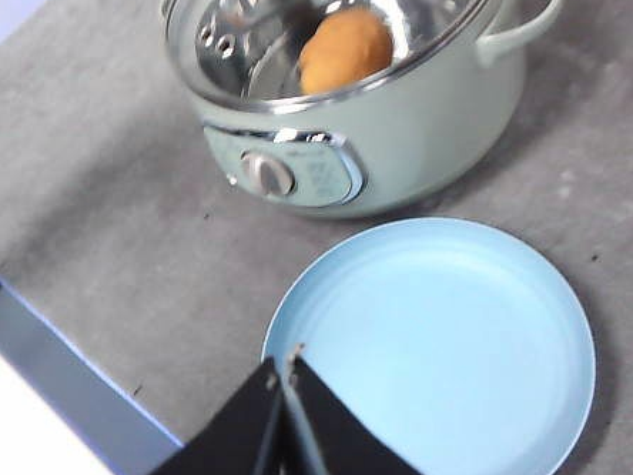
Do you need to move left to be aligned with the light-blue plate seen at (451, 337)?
No

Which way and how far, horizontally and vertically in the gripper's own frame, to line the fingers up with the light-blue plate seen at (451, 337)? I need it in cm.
right by 10.8, down by 13.0

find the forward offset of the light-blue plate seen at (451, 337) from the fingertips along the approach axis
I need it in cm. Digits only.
24.9

